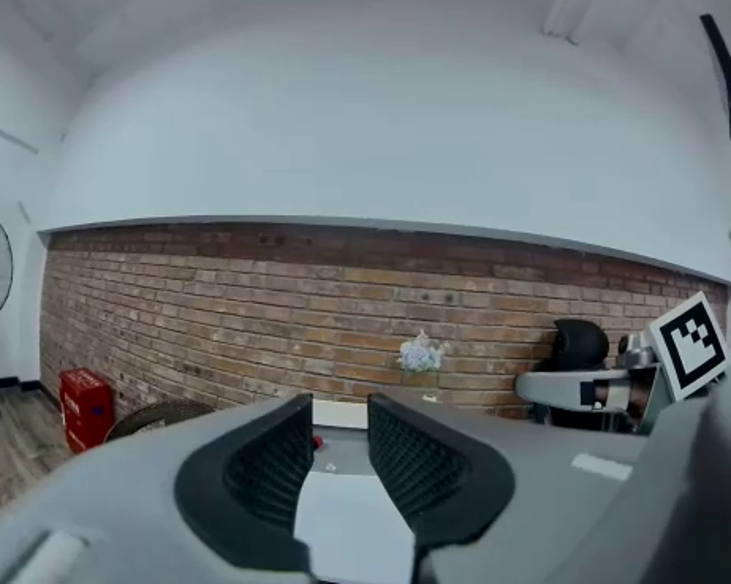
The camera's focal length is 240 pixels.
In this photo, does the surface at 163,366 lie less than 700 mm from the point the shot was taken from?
No.

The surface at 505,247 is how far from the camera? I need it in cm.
Approx. 85.7 cm.

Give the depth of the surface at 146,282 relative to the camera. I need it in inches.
Approx. 36.1 in.

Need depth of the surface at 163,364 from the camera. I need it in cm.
Approx. 87.6 cm.

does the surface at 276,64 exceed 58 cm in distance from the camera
Yes.

